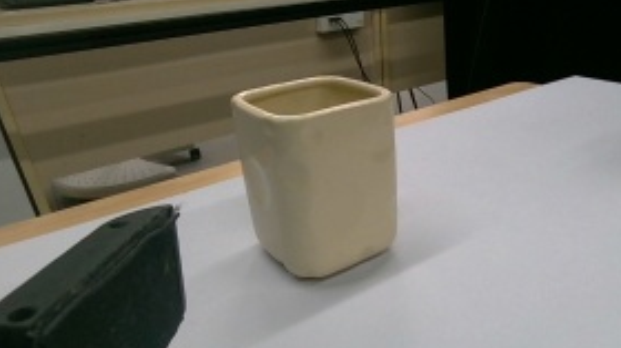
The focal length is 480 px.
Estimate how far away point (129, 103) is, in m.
1.352
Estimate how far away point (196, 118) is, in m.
1.479
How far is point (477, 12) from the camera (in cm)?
152.8
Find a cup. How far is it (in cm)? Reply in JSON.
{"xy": [316, 123], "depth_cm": 25.4}
